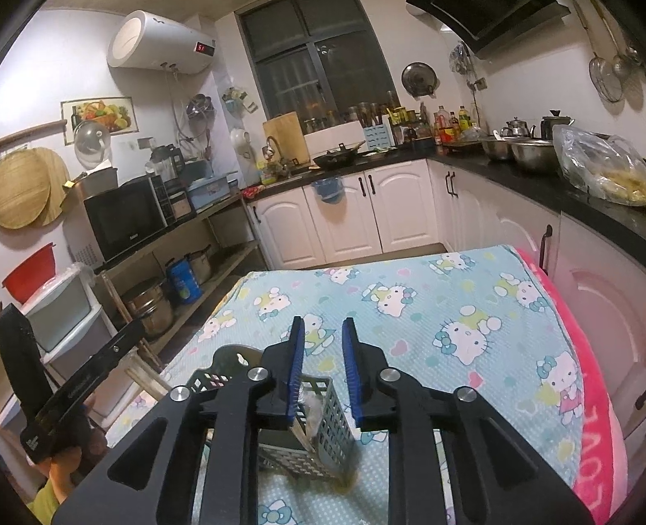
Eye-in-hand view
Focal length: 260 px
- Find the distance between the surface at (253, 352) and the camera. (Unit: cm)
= 21.9
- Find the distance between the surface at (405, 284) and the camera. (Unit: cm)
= 50.9
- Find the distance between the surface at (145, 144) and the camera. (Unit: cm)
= 122.2
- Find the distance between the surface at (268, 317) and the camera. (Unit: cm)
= 54.8
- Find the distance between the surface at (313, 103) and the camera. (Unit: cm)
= 193.1
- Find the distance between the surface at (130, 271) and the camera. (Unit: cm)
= 109.7
